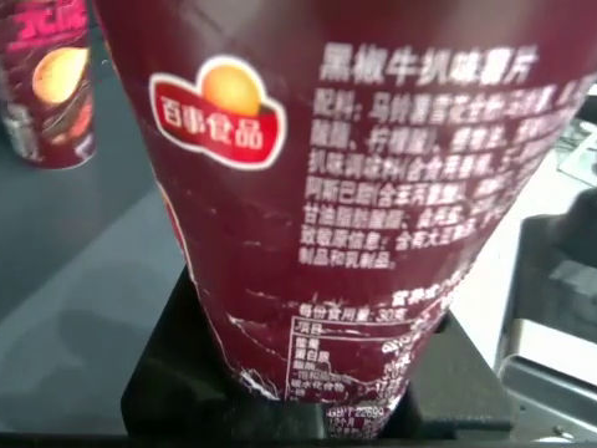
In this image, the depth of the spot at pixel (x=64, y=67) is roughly twenty-nine centimetres.
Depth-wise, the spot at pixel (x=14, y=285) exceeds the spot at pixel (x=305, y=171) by twenty-one centimetres.
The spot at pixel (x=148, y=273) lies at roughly twenty-nine centimetres from the camera.
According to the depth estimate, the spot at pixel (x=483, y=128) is four centimetres from the camera.
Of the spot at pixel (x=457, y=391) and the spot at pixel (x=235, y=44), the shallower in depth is the spot at pixel (x=235, y=44).
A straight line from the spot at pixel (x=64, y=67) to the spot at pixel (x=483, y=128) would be thirty-three centimetres long.
